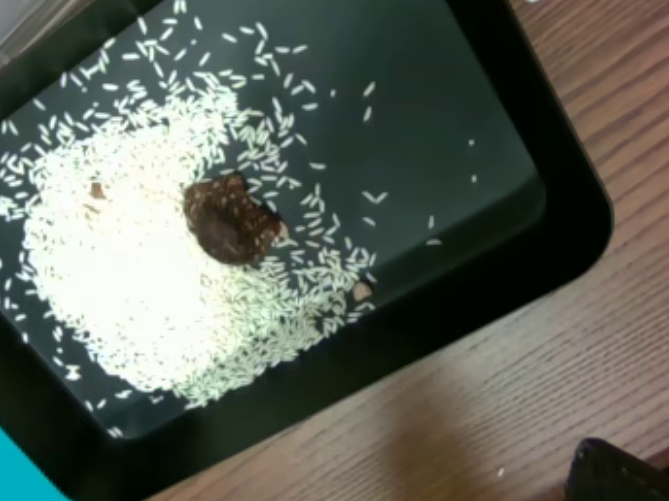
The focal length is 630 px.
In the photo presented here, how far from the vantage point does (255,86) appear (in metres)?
0.26

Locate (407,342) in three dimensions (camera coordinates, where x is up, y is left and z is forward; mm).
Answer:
(-41, -31, 287)

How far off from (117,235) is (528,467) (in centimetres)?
24.1

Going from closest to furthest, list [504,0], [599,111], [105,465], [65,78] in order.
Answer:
[504,0], [65,78], [599,111], [105,465]

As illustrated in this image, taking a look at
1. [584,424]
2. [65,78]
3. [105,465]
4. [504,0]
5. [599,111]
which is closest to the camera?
[504,0]

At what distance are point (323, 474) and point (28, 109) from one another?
9.28 inches

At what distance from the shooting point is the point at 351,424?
0.33 metres

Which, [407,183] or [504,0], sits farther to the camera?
[407,183]

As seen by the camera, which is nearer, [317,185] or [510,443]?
[317,185]

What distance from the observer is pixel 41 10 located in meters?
0.24

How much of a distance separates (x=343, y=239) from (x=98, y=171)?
113 millimetres

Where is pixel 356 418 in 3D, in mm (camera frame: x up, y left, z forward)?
(-86, -10, 328)

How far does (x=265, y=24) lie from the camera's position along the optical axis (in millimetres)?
252

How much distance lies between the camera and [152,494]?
0.958ft

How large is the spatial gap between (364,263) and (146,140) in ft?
0.37

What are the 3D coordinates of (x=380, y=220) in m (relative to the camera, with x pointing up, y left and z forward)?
(0.014, -0.019, 0.286)

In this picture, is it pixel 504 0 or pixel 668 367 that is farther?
pixel 668 367

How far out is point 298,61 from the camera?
25.8 cm

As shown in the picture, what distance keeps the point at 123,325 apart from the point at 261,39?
0.487 feet

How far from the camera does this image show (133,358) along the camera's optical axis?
0.30 m

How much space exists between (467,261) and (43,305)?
0.20 metres

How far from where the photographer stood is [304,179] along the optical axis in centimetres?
27.6

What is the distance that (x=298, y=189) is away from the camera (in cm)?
27.8
